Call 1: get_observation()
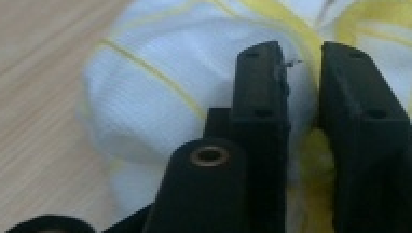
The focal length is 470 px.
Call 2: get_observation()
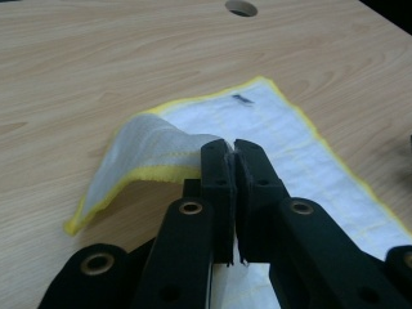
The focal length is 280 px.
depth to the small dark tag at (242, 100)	11.4 inches.
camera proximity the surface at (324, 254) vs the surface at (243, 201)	The surface at (324, 254).
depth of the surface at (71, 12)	13.3 inches.
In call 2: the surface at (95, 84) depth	10.8 inches.
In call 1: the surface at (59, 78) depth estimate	7.5 inches.
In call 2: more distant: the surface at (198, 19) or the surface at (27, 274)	The surface at (198, 19).
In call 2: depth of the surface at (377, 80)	14.3 inches.
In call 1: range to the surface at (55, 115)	7.3 inches.
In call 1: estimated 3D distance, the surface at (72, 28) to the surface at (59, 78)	0.9 inches.
